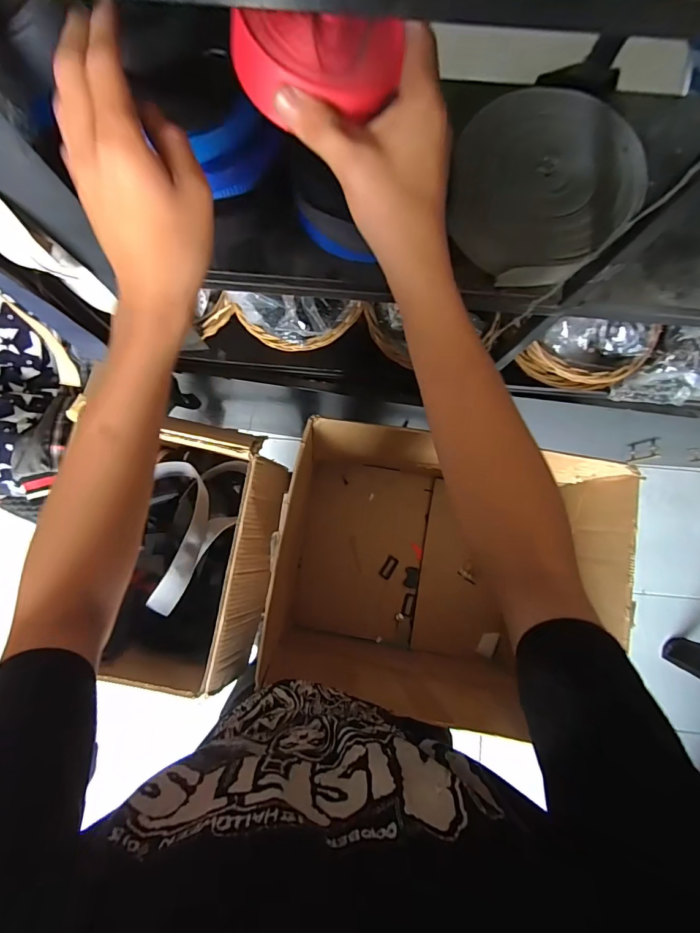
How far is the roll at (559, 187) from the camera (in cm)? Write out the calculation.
Opposite edges: (542, 86), (542, 286)
Actual span ≈ 19.6 cm
Span in the image = 286 − 86 = 200 px
Focal length ≈ 420 px
Depth = focal length × actual span ÷ span in the image = 420 × 19.6 ÷ 200 = 41.2 cm
